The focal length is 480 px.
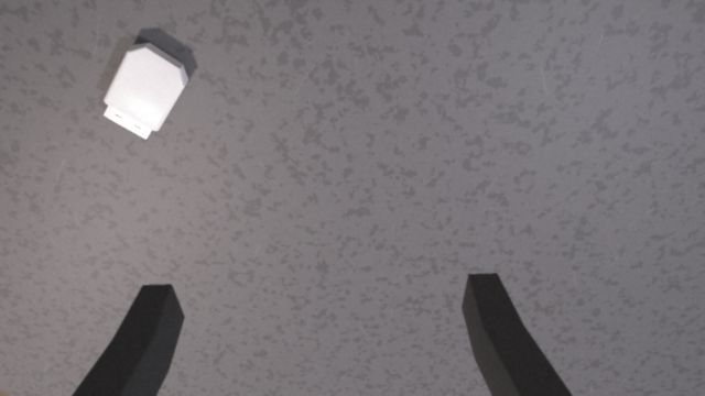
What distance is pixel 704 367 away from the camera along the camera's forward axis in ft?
1.248

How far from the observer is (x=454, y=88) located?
0.234 meters

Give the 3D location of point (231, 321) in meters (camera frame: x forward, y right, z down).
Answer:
(0.350, -0.089, 0.091)

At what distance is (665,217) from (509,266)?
0.310 ft

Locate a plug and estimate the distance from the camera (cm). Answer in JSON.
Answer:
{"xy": [144, 89], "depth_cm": 22.6}

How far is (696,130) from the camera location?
247 millimetres

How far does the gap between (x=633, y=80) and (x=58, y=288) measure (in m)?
0.373

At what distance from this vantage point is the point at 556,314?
0.341 m

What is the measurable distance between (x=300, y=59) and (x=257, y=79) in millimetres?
24

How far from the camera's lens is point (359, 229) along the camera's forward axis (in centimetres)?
29.2

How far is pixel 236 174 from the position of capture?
0.268m

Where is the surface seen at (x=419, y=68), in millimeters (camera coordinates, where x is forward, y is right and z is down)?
(228, 32, -62)

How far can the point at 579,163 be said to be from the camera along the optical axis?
0.856ft

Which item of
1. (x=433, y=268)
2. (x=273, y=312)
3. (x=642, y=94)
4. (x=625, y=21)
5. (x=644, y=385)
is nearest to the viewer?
(x=625, y=21)

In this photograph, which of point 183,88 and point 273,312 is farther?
point 273,312

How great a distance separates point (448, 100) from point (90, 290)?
27.2 cm

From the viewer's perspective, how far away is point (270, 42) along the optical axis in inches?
8.70

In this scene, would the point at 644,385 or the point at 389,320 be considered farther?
the point at 644,385
